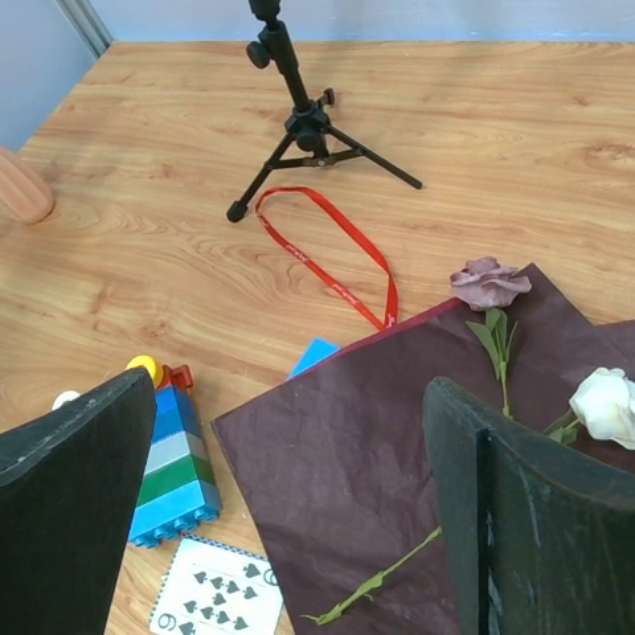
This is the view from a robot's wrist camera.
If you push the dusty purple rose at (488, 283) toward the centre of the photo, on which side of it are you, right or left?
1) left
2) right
2)
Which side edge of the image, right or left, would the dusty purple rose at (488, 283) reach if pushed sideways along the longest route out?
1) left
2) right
1)
